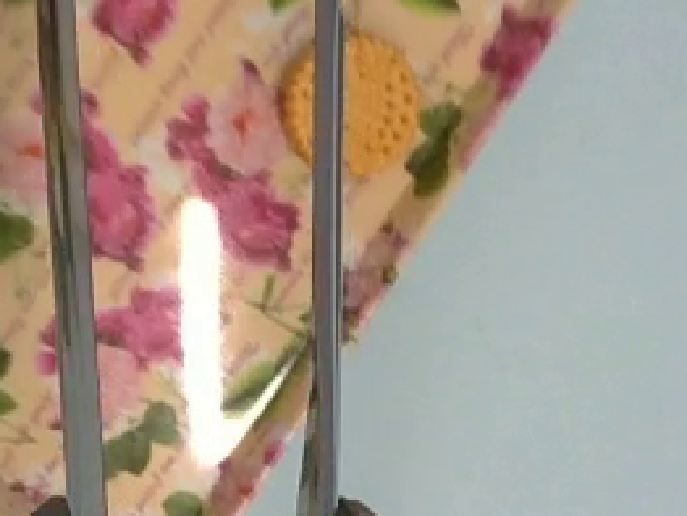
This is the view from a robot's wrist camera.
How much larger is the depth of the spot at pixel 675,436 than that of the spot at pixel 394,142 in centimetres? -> About 6.0 cm.
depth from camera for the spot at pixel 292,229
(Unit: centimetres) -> About 37.4 cm.
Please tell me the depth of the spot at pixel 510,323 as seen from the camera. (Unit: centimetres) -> About 40.5 cm.
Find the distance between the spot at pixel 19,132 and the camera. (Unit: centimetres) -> About 34.4 cm.
